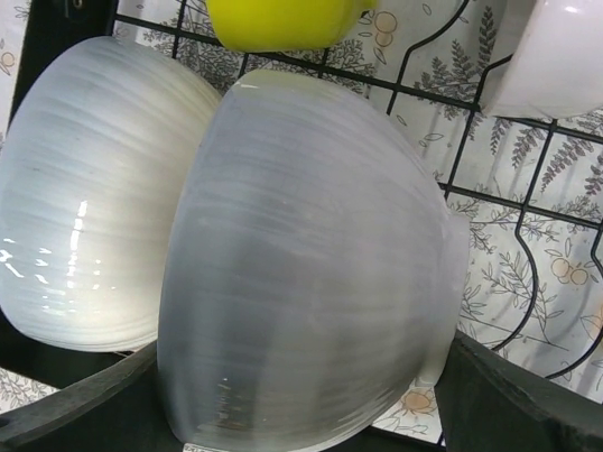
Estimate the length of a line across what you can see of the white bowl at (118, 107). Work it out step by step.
Actual size: about 10.4 cm
Edges: (51, 344), (132, 44)
Apparent size = sqrt((132 - 51)^2 + (344 - 44)^2) = 311 px
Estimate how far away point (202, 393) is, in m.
0.105
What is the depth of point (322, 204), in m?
0.103
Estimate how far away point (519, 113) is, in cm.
17.5
